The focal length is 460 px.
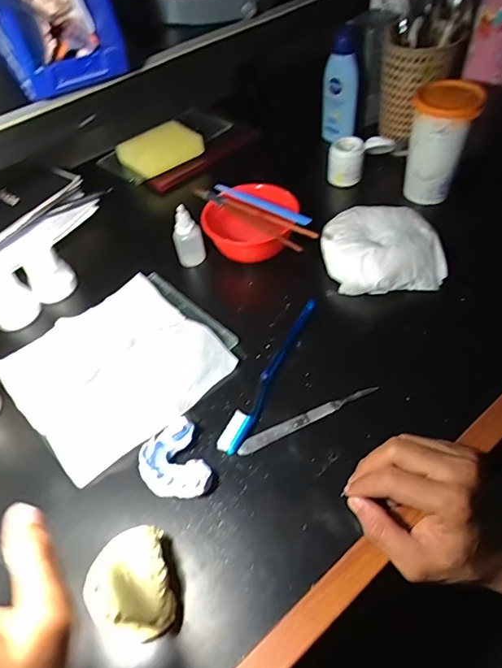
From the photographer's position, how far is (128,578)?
30.4 cm

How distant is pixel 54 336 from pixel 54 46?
0.937 feet

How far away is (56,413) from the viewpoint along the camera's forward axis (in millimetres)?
425

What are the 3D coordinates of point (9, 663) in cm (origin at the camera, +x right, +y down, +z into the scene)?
(-11.2, 15.2, 20.9)

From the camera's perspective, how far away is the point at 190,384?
443 millimetres

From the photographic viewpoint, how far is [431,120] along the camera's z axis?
49.8 cm

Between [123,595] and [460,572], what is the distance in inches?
9.01

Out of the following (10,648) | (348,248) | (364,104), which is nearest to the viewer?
(10,648)

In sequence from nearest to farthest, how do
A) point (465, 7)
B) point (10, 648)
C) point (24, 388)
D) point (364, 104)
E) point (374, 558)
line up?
point (10, 648) < point (374, 558) < point (24, 388) < point (465, 7) < point (364, 104)

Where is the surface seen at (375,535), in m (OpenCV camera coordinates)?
(0.091, 0.147, 0.333)

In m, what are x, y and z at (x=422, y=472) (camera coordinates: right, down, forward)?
(0.123, 0.099, 0.327)

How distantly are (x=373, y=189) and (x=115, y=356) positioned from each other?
415 millimetres

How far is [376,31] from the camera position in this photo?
23.35 inches

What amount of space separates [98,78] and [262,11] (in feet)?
0.784

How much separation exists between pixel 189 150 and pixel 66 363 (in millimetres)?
382

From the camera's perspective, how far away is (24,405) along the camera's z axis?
16.77 inches

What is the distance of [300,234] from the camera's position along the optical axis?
0.498 m

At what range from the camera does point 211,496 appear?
14.87 inches

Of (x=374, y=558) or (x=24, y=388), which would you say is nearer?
(x=374, y=558)

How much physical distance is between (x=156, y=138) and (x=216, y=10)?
18.5cm

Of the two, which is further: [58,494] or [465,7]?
[465,7]

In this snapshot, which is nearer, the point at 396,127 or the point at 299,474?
the point at 299,474

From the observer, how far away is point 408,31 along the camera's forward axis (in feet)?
1.903
